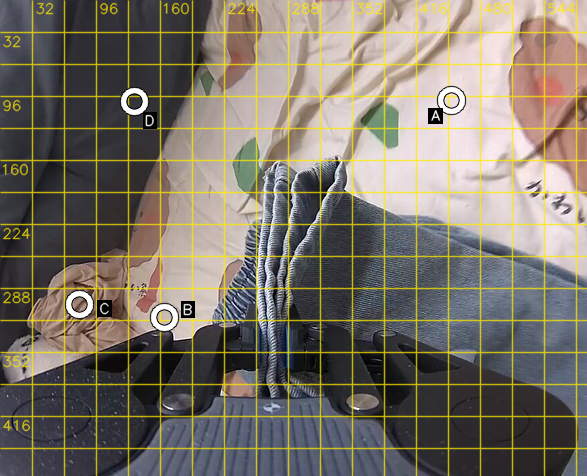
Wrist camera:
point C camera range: 46 cm.
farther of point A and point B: Point B.
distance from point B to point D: 37 cm.
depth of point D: 44 cm.
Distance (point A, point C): 64 cm.
